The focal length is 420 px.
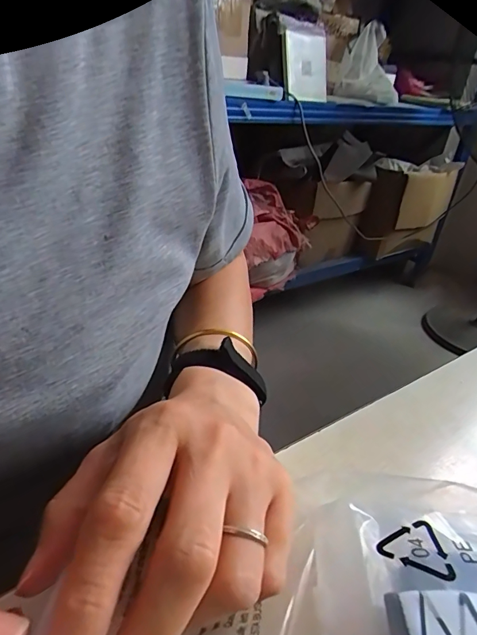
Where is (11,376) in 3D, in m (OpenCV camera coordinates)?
(-0.097, 0.025, 0.180)

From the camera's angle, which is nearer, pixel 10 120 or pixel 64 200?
pixel 10 120

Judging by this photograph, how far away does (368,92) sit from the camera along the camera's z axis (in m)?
1.343

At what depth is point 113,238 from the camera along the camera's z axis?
189 millimetres

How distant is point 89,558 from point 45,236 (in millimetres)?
120

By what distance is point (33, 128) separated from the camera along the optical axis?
6.04 inches

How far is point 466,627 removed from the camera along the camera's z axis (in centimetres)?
12.9

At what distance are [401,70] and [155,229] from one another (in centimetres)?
182.3

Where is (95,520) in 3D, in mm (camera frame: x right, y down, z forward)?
(-42, 60, 124)

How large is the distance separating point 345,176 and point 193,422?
1.297 meters

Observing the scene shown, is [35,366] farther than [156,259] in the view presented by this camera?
No

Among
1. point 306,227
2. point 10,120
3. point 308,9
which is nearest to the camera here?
point 10,120

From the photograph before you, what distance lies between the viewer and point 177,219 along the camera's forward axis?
0.218m

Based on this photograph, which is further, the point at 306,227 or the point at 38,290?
the point at 306,227

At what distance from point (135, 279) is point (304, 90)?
3.891 ft

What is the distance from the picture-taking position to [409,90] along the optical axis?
5.035 ft

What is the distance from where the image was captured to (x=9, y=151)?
151mm

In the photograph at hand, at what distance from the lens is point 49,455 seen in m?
0.208

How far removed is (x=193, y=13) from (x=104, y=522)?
208mm

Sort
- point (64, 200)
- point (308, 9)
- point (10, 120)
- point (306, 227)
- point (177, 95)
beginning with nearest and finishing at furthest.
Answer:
1. point (10, 120)
2. point (64, 200)
3. point (177, 95)
4. point (308, 9)
5. point (306, 227)

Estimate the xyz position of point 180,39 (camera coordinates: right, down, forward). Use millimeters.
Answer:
(-26, -127, 191)

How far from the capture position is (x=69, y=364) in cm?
19.4

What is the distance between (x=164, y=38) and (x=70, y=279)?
0.114m
